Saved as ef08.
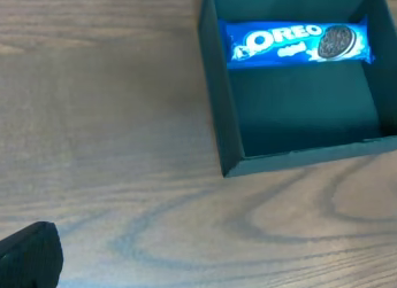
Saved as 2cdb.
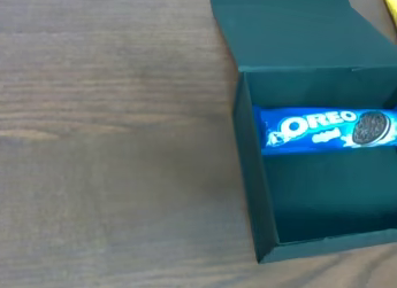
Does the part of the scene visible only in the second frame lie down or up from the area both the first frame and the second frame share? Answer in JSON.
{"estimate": "up"}

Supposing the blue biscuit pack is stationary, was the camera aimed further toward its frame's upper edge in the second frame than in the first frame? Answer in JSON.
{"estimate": "yes"}

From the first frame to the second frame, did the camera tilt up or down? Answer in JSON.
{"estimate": "up"}

